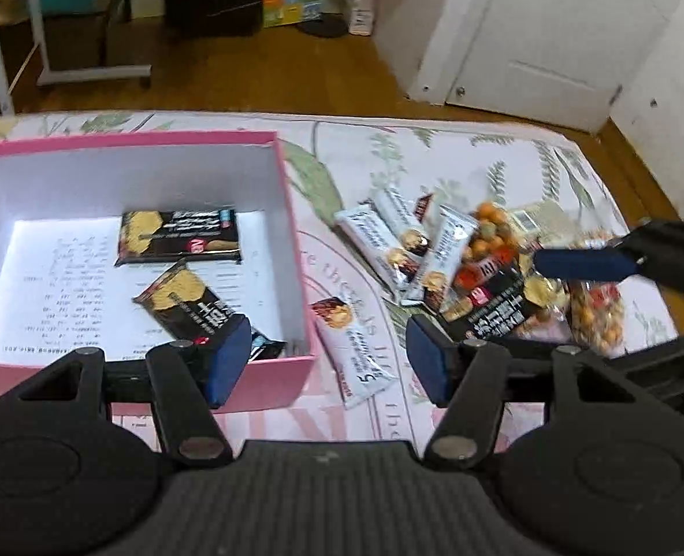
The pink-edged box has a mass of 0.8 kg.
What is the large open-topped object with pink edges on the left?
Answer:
It is a box with a pale interior.
The spot at pixel (116, 29) is how far from the camera?
Answer:
128.8 cm, roughly.
The spot at pixel (212, 3) is how far from the camera?
Answer:
125.5 cm or so.
The white snack bar at pixel (354, 350) closer than 15 cm to the lens?
Answer:
No
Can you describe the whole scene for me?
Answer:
A table with a leafy patterned cover holds an open box and a group of packaged snacks. Black gripper parts with blue pads reach in from the bottom and right edges. Behind the table there is a brown floor and a pale door.
What's the distance from my viewpoint to the spot at pixel (300, 466)?
Answer:
Approximately 6.5 cm.
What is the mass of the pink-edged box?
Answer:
Its mass is 0.8 kg.
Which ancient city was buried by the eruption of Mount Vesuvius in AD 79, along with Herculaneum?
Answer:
Pompeii
